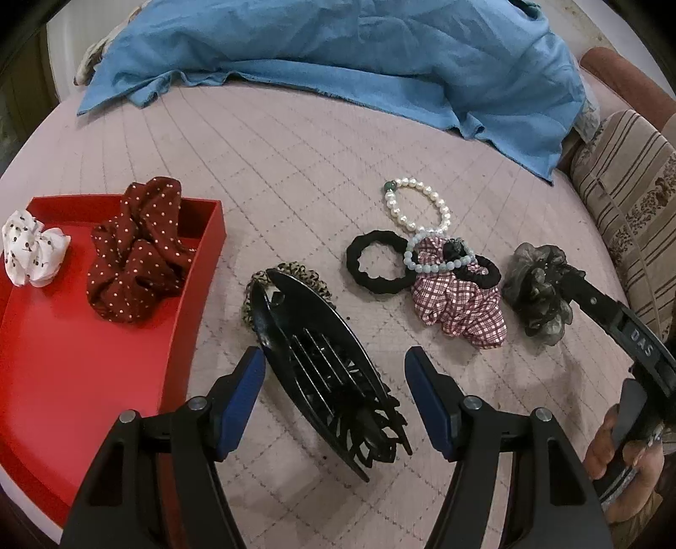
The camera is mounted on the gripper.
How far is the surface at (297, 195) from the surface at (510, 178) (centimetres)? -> 32.7 centimetres
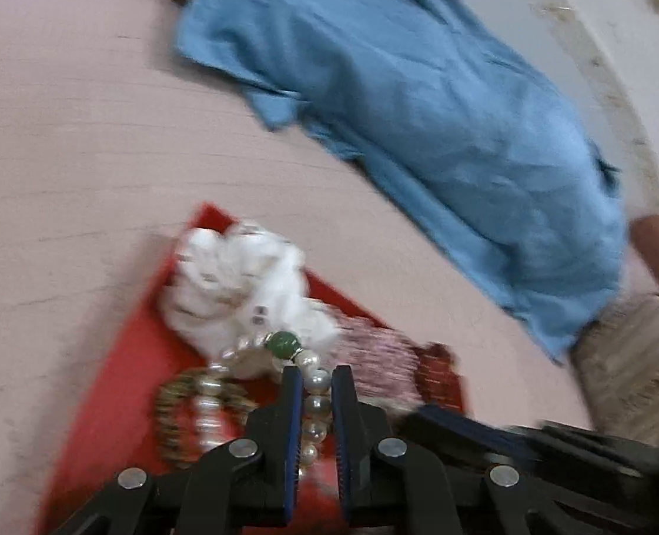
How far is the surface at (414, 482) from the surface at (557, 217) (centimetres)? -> 63.7 centimetres
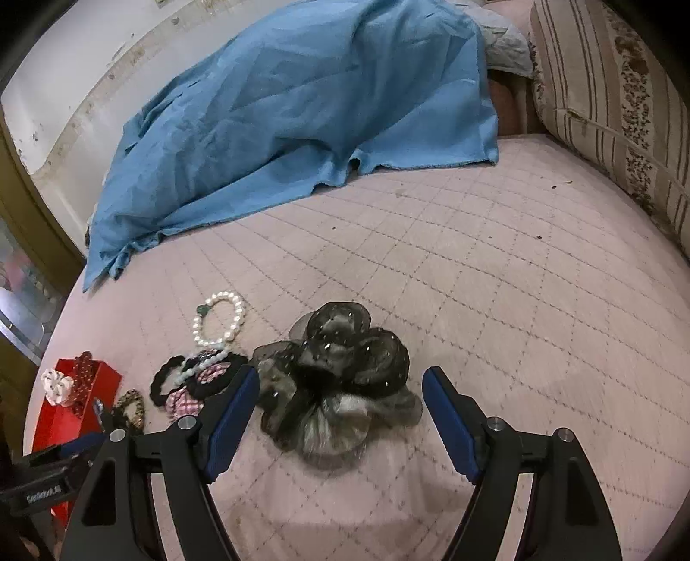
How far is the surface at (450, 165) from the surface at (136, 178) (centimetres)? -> 58.9 centimetres
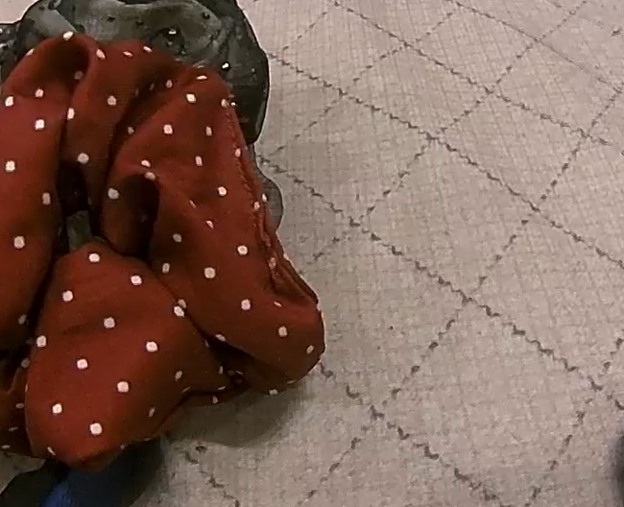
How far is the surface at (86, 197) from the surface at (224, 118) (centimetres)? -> 2.9 centimetres
